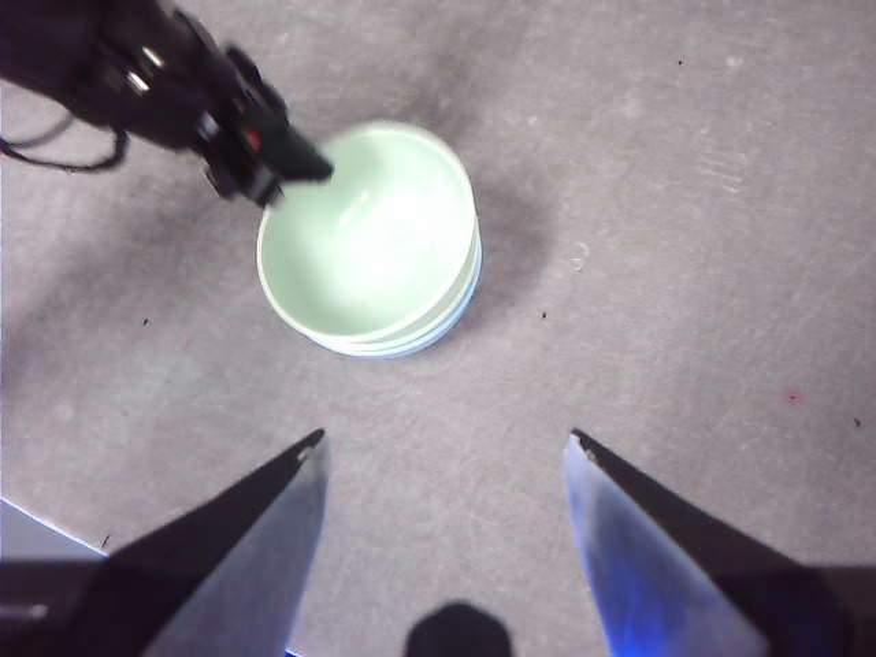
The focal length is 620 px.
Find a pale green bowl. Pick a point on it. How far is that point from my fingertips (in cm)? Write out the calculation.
Where the fingertips would meet: pixel (453, 474), depth ≈ 12.3 cm
Pale green bowl: pixel (363, 249), depth ≈ 43.8 cm
Forward = object depth - fingertip depth = 43.8 - 12.3 = 31.5 cm
Right of the fingertips ≈ -6.2 cm
Down from the fingertips ≈ -8.4 cm
Distance = √(forward² + right² + down²) = √(31.5² + (-6.2)² + (-8.4)²) = 33.2 cm
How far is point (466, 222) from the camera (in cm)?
37.9
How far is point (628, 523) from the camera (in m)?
0.098
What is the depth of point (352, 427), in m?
0.415
